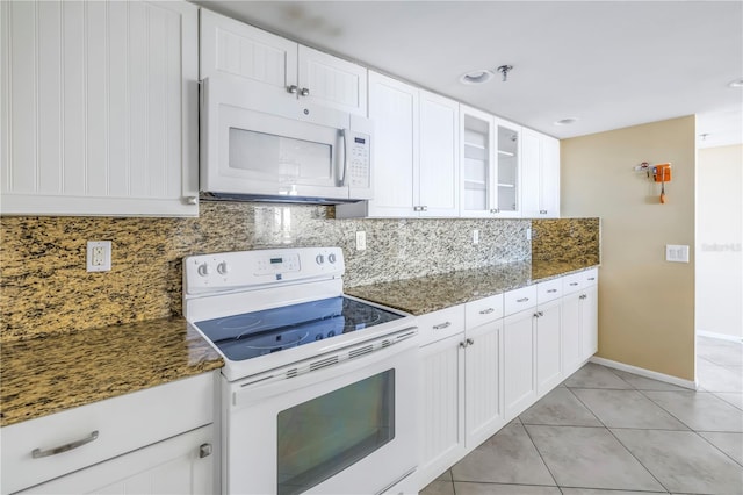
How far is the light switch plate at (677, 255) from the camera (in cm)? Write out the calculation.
Opposite edges: (665, 253), (689, 253)
True size ≈ 19.6 cm
Size in the image = 689 − 665 = 24 px
Focal length ≈ 360 px
Distance = focal length × true size / size in the image = 360 × 19.6 / 24 = 294.0 cm
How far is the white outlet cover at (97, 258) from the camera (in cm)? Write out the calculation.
Opposite edges: (99, 240), (99, 272)
True size ≈ 12.3 cm
Size in the image = 272 − 240 = 32 px
Distance = focal length × true size / size in the image = 360 × 12.3 / 32 = 138.4 cm
